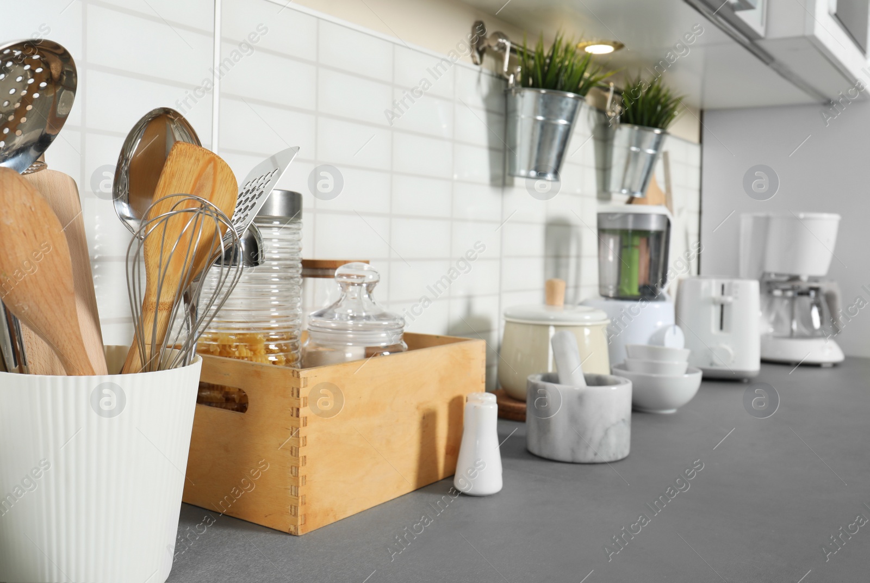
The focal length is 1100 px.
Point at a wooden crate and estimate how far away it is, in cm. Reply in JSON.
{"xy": [333, 438], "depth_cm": 94.8}
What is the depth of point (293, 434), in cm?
91.8
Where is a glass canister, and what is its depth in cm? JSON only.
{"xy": [263, 299], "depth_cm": 104.4}
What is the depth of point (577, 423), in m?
1.17
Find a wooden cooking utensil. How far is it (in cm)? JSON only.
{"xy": [163, 256], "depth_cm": 82.4}
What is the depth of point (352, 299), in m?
1.08
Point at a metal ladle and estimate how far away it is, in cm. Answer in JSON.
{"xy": [149, 168], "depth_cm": 91.3}
